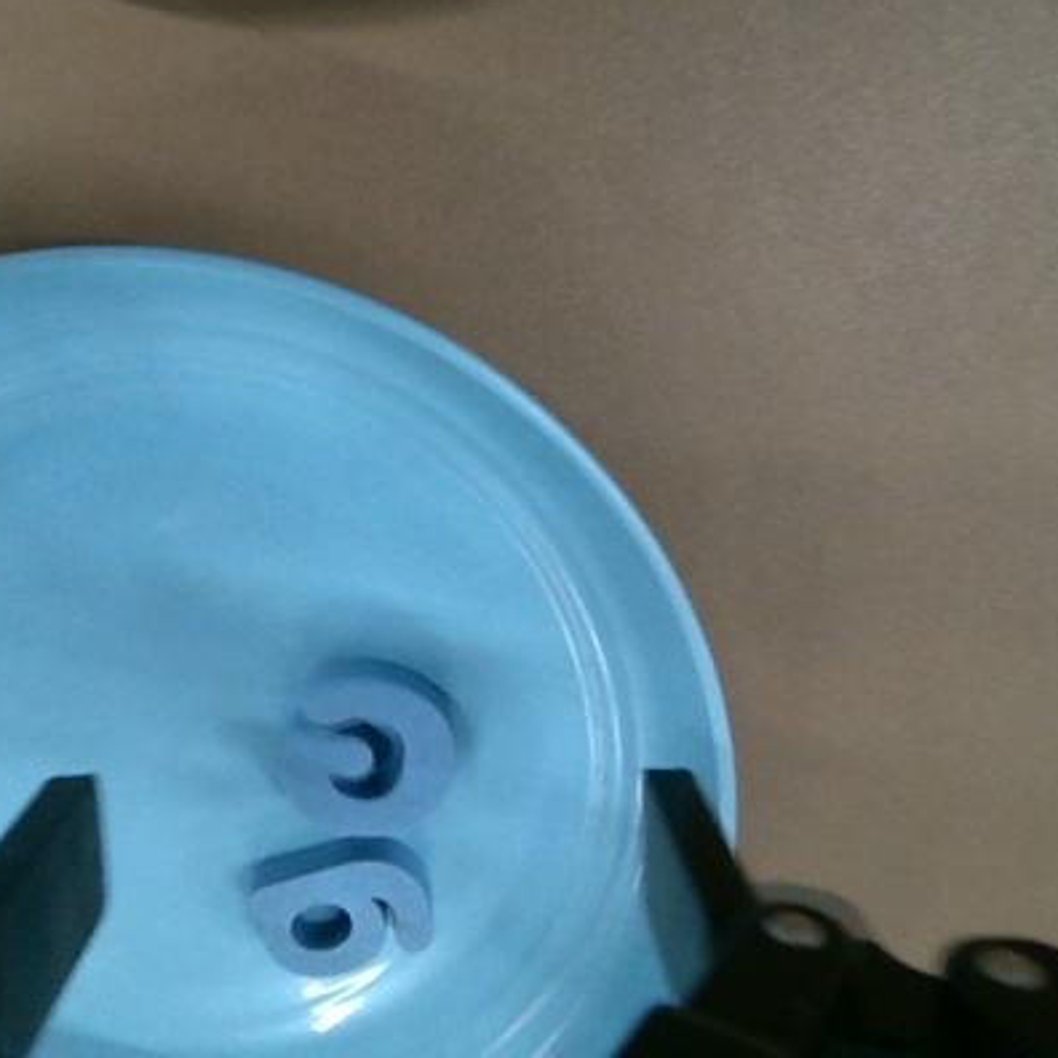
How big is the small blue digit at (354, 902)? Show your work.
True span ≈ 3.3 cm
Edge pixels: (261, 929), (426, 883)
Apparent span = √((426 - 261)² + (929 - 883)²) = 171 px
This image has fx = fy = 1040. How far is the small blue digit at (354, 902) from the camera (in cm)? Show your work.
Distance = focal length · true span / apparent span = 1040 · 3.3 / 171 = 20.1 cm
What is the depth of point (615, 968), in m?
0.193
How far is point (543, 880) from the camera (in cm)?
19.7
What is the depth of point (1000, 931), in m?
0.209
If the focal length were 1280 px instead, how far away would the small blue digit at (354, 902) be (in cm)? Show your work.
Distance = focal length · true span / apparent span = 1280 · 3.3 / 171 = 24.7 cm
